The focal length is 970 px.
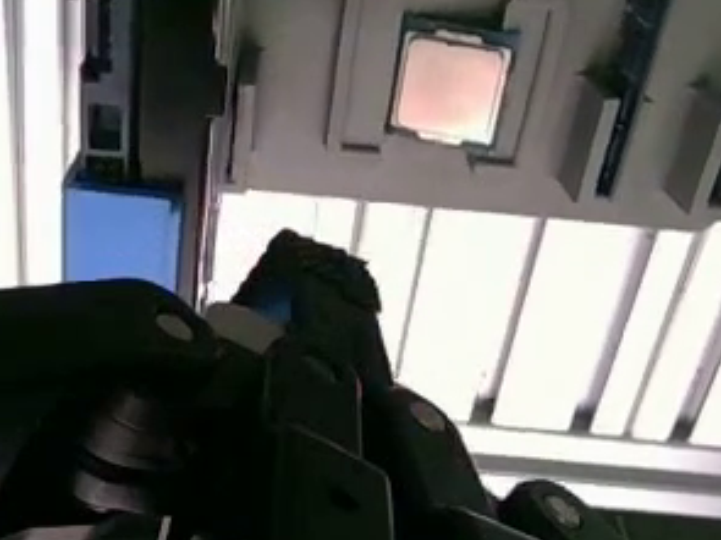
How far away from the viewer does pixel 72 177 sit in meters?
0.165

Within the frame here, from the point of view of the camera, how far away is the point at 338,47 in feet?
0.983

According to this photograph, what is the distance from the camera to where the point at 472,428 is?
0.387m

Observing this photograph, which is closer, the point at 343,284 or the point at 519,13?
the point at 343,284

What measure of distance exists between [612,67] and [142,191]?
0.629 ft

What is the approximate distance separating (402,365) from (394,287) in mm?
34

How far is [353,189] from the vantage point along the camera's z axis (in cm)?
32.9

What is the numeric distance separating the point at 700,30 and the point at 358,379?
0.232 meters

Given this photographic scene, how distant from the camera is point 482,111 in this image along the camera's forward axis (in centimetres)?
30.9

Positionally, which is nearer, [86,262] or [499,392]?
[86,262]

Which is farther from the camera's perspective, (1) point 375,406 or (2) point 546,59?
(2) point 546,59

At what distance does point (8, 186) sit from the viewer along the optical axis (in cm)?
32.9

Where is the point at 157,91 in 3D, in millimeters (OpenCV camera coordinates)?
(-34, -29, 160)

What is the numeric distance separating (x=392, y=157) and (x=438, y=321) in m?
0.072

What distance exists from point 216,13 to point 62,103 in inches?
7.06

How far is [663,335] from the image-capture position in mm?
375

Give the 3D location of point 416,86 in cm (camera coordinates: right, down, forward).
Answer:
(1.6, -5.6, 30.9)

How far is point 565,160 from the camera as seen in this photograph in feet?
1.064

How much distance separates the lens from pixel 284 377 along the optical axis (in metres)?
0.114

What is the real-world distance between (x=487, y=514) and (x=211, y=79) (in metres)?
0.085

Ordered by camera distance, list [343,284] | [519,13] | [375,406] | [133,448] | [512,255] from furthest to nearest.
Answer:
[512,255] → [519,13] → [343,284] → [375,406] → [133,448]

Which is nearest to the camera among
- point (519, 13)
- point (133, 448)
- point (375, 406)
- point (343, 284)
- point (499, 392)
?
point (133, 448)

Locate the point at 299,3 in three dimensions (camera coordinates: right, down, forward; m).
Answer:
(-0.019, -0.079, 0.299)
